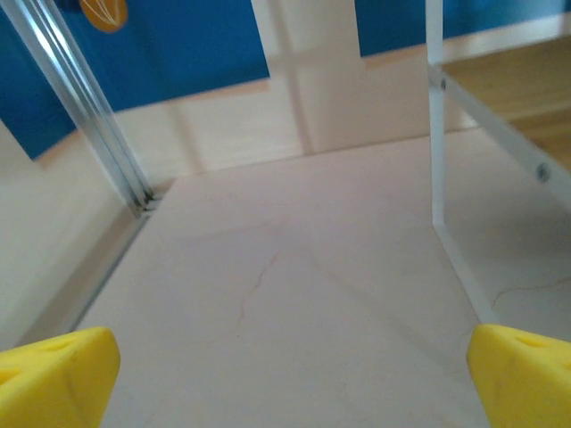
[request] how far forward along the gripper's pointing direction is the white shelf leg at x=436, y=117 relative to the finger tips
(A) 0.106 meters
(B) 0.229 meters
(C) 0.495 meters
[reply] (B)
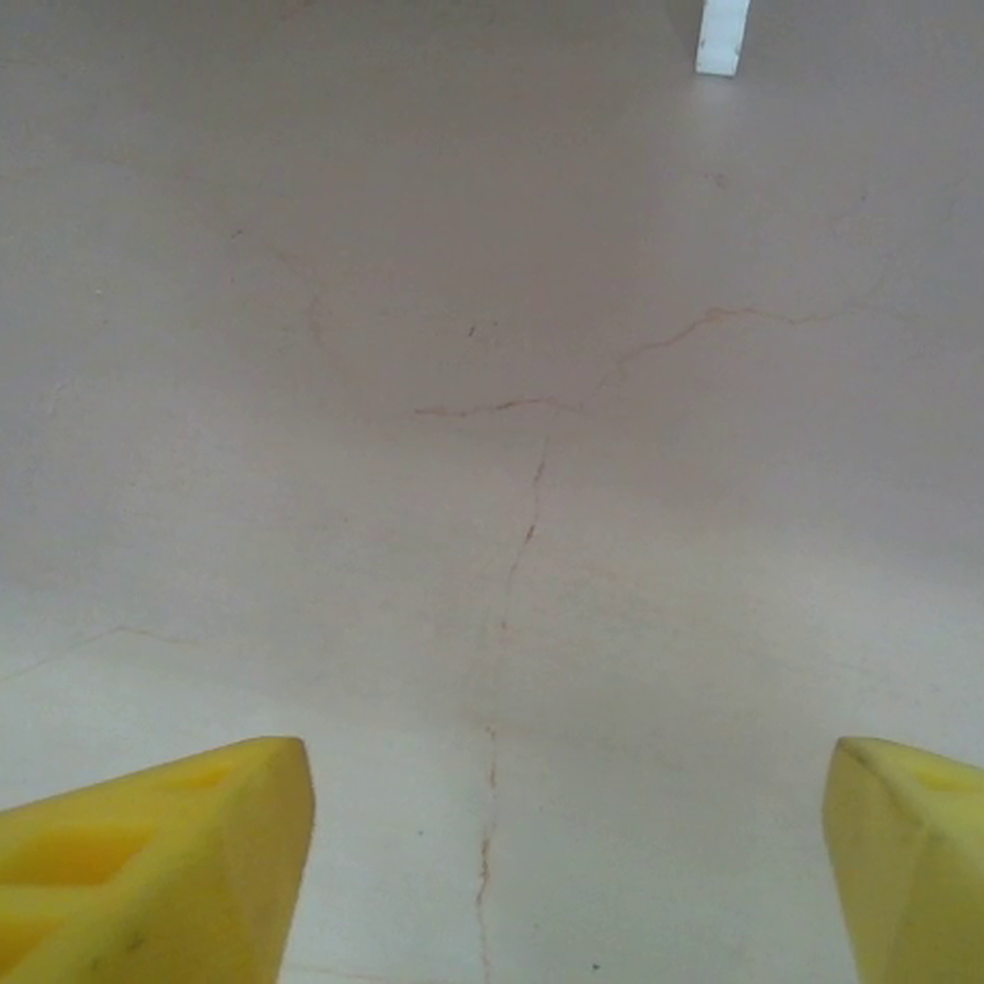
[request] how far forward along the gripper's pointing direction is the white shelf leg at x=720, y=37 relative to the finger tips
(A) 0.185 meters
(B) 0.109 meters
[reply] (A)
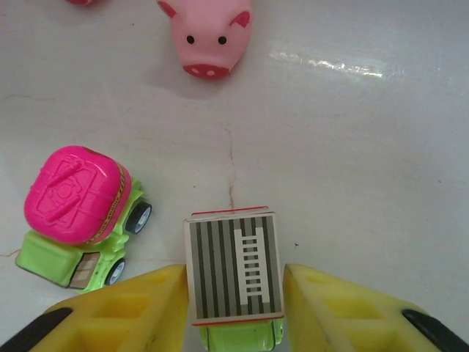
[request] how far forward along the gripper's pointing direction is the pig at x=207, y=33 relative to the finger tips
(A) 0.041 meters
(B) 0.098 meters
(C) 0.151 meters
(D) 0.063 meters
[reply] (A)
